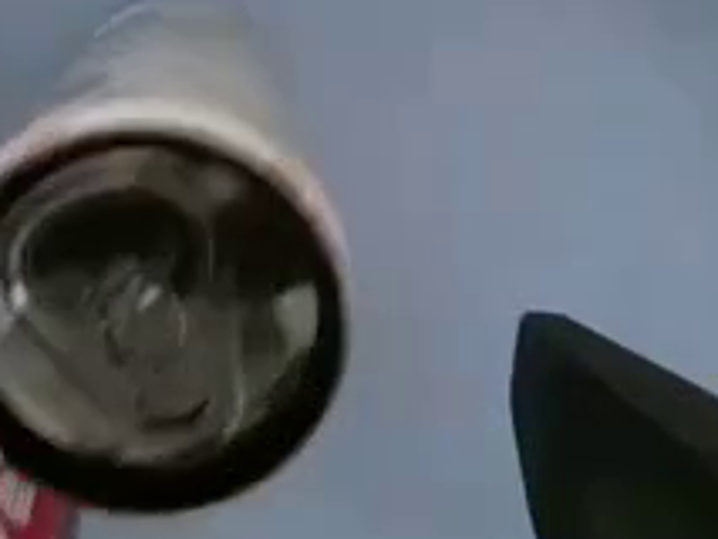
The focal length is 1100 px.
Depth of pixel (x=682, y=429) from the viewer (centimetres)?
8.3 centimetres.

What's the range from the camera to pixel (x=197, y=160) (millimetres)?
That's 130 millimetres.

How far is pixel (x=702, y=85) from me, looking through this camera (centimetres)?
About 29.6 centimetres from the camera.

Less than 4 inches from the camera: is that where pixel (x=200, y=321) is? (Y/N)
N

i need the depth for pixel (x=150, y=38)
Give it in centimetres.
Approximately 19.9 centimetres.

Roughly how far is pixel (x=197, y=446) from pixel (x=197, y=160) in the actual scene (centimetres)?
~3.7 centimetres

